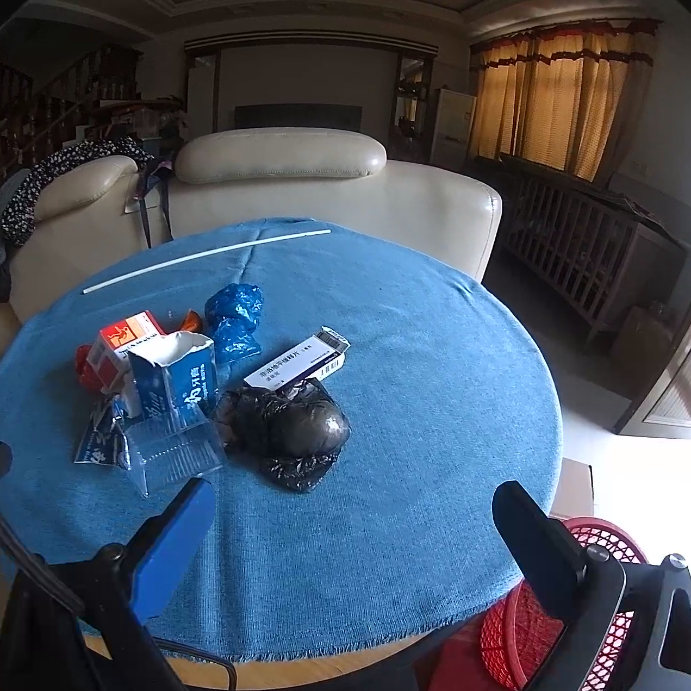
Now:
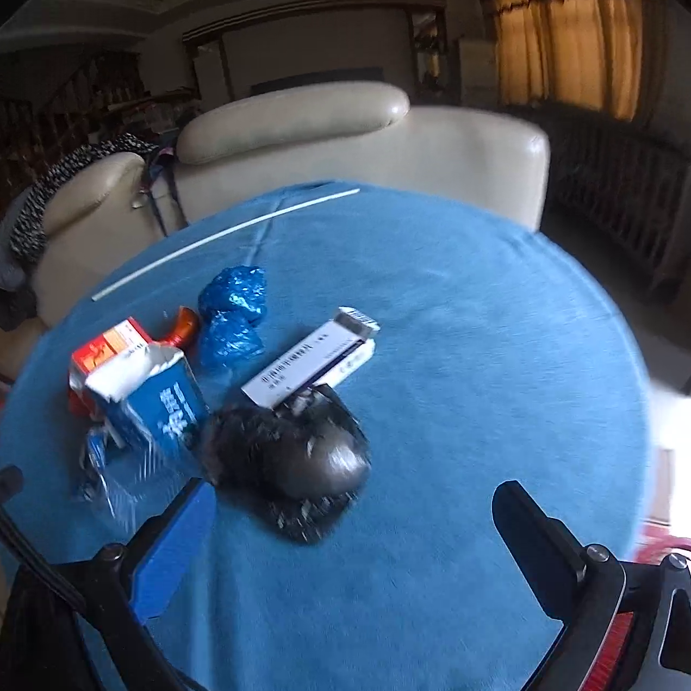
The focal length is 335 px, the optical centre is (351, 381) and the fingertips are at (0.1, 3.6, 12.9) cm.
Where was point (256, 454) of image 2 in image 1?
[268, 420]
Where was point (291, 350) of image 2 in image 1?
[283, 355]
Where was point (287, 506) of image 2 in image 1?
[285, 464]
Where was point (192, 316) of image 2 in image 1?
[197, 319]
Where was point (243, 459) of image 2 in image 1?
[255, 425]
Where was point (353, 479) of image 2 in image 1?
[341, 440]
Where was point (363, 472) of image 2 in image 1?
[347, 437]
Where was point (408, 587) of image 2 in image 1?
[378, 525]
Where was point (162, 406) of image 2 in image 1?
[189, 380]
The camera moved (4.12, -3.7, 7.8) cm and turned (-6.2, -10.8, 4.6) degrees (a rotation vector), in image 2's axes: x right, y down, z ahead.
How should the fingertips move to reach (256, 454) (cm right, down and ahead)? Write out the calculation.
Same point in image 1: (268, 420)
Lens distortion: small
With the camera's turn undone = (268, 420) rotated by (6.2, 10.8, -4.6) degrees = (335, 387)
Shift in x = 335 - 256 = 79 px
Pixels from centre = 335 - 351 = -16 px
Depth = (focal length * move right - pixels from centre * move ahead) / shift = (335 * 4.12 - (-16) * 7.8) / 79 = (1380.2 - (-124.8)) / 79 = 1505 / 79 = 19.1 cm
Right of the camera ≈ -5.6 cm
Down from the camera ≈ 4.4 cm
From the fingertips = (right, down, depth) - fingertips = (-5.6, 4.4, 19.1) - (0.1, 3.6, 12.9) = (-5.7, 0.8, 6.2) cm
Between the fingers? no
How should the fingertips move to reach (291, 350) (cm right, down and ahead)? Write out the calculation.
Same point in image 1: (283, 355)
Lens distortion: small
With the camera's turn undone = (283, 355) rotated by (6.2, 10.8, -4.6) degrees = (343, 322)
Shift in x = 343 - 291 = 52 px
Pixels from centre = 343 - 351 = -8 px
Depth = (focal length * move right - pixels from centre * move ahead) / shift = (335 * 4.12 - (-8) * 7.8) / 52 = (1380.2 - (-62.4)) / 52 = 1442.6 / 52 = 27.7 cm
Right of the camera = (x - centre x) * depth / focal length = (291 - 351) * 27.7 / 335 = -5.0 cm
Down from the camera = (y - centre y) * depth / focal length = (350 - 381) * 27.7 / 335 = -2.6 cm
From the fingertips = (right, down, depth) - fingertips = (-5.0, -2.6, 27.7) - (0.1, 3.6, 12.9) = (-5.1, -6.2, 14.8) cm
Between the fingers? no
